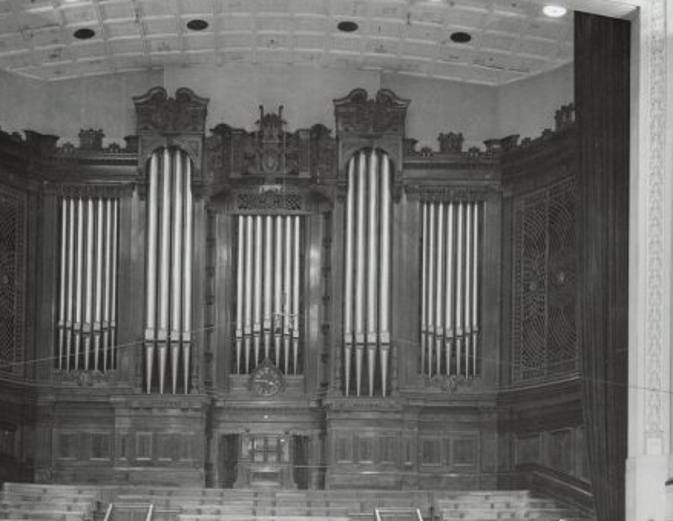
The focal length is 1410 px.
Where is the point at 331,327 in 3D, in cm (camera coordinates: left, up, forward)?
(9, -115, 2414)

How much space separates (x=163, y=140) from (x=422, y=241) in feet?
15.6

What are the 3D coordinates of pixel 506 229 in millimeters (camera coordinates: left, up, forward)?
(-2866, 525, 24101)

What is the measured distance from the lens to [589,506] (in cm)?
2071

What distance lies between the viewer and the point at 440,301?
2399 cm

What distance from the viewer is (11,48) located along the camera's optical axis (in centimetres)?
2369

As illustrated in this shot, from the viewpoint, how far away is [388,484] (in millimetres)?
22954

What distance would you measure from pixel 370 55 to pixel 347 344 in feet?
16.7

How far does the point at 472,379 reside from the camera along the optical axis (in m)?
23.7

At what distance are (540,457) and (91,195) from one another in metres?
8.69

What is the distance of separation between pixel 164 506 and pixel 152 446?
2225mm

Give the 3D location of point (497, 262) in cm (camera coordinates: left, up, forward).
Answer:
(-271, -5, 2406)

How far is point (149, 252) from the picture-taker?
23.7m

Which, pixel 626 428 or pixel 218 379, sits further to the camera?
pixel 218 379

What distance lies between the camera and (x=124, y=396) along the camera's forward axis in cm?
2317

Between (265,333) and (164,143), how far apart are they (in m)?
3.69

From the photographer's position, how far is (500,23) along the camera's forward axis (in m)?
22.9

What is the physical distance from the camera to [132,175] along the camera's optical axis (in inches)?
945

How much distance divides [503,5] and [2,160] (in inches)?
333

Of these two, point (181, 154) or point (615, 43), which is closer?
point (615, 43)
